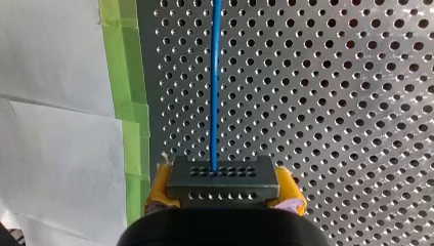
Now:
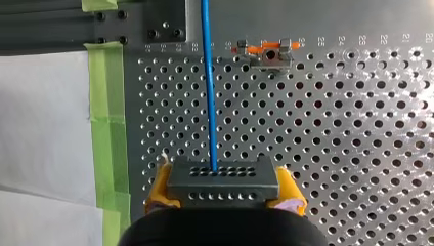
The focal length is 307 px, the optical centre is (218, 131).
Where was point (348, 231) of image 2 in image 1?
[373, 140]
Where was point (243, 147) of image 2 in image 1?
[267, 52]
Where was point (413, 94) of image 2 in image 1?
out of view
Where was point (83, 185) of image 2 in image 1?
[100, 95]
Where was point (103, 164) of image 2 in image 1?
[119, 73]
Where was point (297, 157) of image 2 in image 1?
[326, 63]
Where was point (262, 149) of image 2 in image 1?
[288, 54]
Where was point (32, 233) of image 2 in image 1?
[54, 143]
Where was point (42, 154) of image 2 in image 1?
[55, 63]
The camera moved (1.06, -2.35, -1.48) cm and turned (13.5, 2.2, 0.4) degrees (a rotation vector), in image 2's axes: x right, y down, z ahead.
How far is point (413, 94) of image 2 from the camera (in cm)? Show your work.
In image 1: out of view, so can't triangulate
Depth ≈ 31.2 cm
